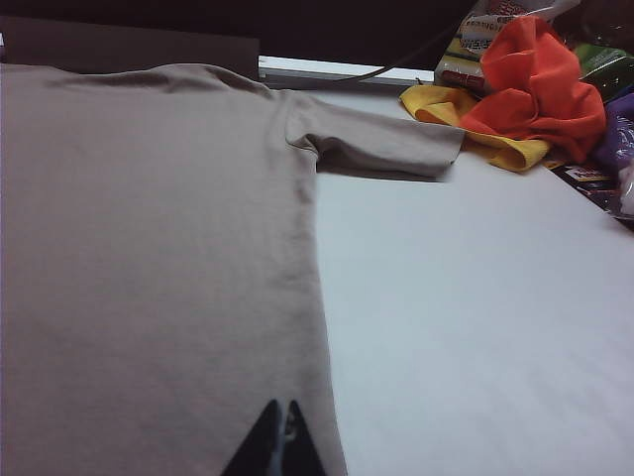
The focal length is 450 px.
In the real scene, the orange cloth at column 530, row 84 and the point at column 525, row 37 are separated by 70 mm, point to point.
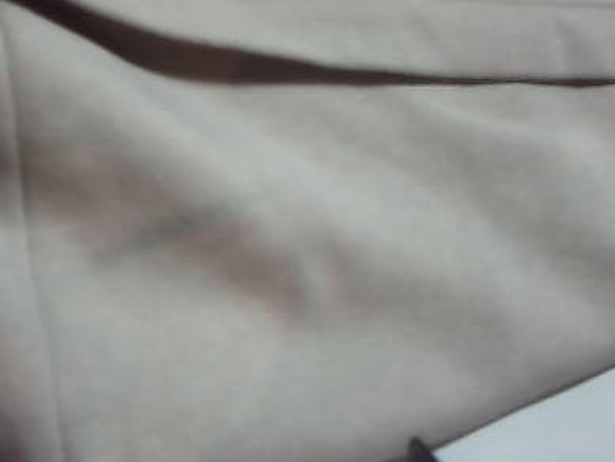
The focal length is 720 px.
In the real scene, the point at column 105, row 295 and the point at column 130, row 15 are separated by 53 mm, point to point.
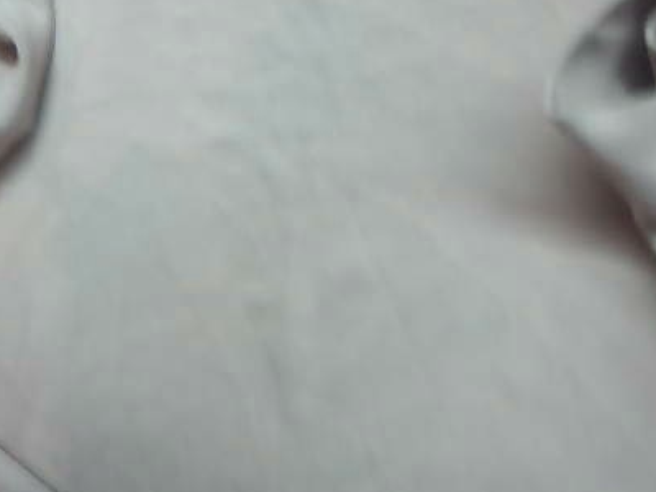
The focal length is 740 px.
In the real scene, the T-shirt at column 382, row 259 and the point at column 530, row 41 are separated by 76 mm, point to point.
